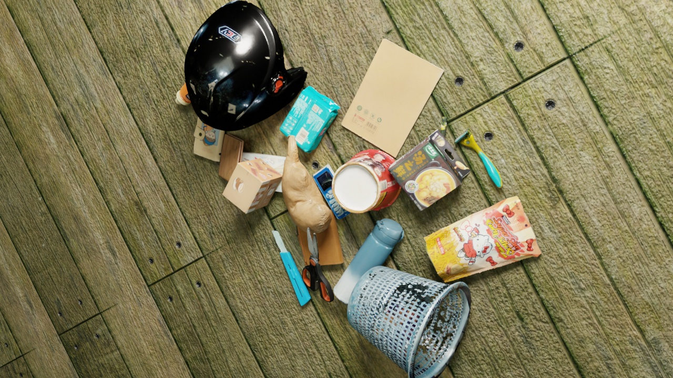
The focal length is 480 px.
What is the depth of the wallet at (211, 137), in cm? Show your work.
Opposite edges: (198, 118), (219, 161)
True size across the line of sight ≈ 12.4 cm
Size in pixels = √((219 − 198)² + (161 − 118)²) = 48 px
Distance from the camera = focal length × true size ÷ size in pixels = 480 × 12.4 ÷ 48 = 124.0 cm
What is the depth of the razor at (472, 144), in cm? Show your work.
Opposite edges: (460, 135), (501, 186)
True size across the line of sight ≈ 13.2 cm
Size in pixels = √((501 − 460)² + (186 − 135)²) = 65 px
Distance from the camera = focal length × true size ÷ size in pixels = 480 × 13.2 ÷ 65 = 97.5 cm
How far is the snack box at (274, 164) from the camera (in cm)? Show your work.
Opposite edges: (241, 159), (284, 164)
True size across the line of sight ≈ 10.5 cm
Size in pixels = √((284 − 241)² + (164 − 159)²) = 43 px
Distance from the camera = focal length × true size ÷ size in pixels = 480 × 10.5 ÷ 43 = 117.2 cm
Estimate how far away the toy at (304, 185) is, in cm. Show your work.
Opposite edges: (287, 143), (328, 227)
True size across the line of sight ≈ 21.0 cm
Size in pixels = √((328 − 287)² + (227 − 143)²) = 93 px
Distance from the camera = focal length × true size ÷ size in pixels = 480 × 21.0 ÷ 93 = 108.4 cm
